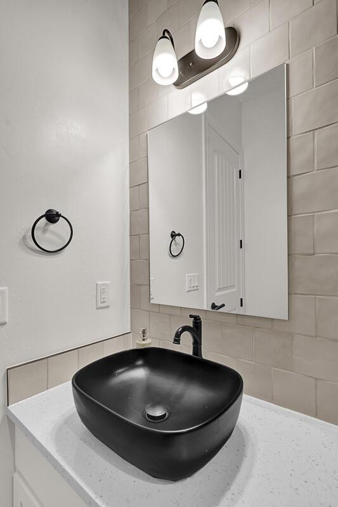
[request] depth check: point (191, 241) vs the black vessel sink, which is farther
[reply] point (191, 241)
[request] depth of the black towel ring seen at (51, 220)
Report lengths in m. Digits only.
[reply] 1.147
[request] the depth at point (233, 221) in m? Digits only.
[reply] 1.119
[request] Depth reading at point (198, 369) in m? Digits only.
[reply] 1.044
